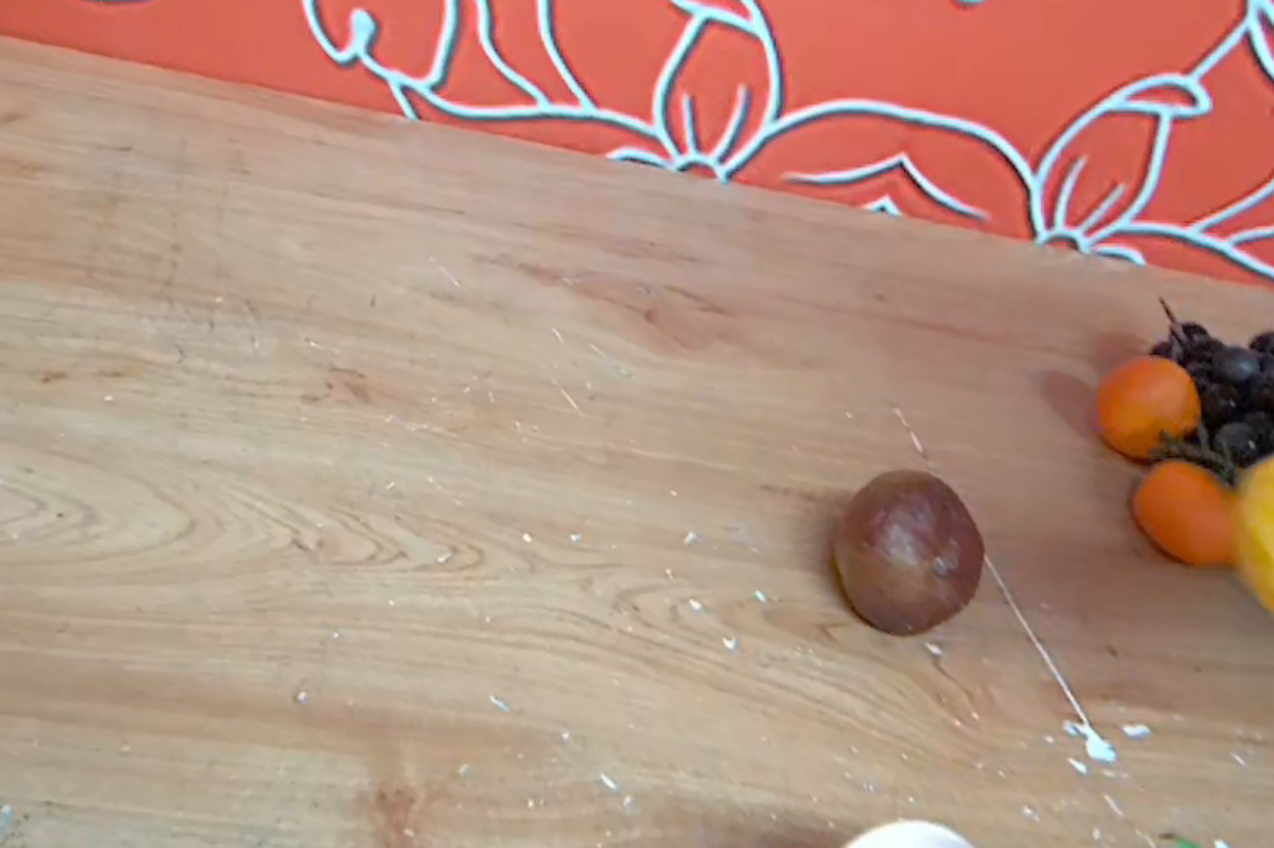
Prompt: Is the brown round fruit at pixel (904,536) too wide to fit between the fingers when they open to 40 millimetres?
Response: Yes.

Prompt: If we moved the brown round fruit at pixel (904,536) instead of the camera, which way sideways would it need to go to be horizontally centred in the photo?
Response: Left.

